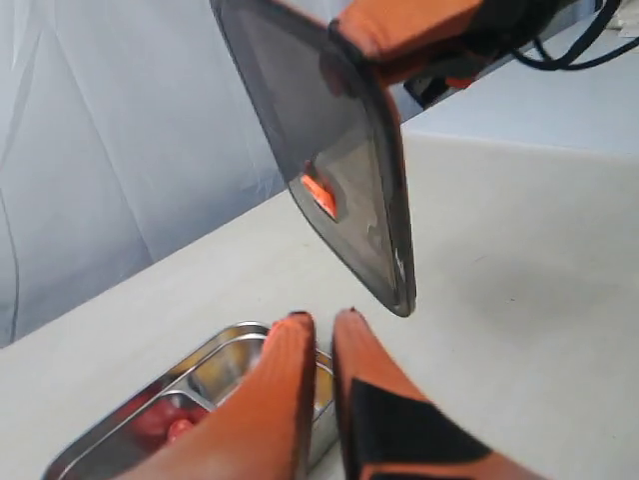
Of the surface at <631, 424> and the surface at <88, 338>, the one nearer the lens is the surface at <631, 424>.
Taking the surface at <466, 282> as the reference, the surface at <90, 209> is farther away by 150 millimetres.
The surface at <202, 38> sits 753 millimetres from the camera.
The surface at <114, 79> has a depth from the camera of 680 millimetres.
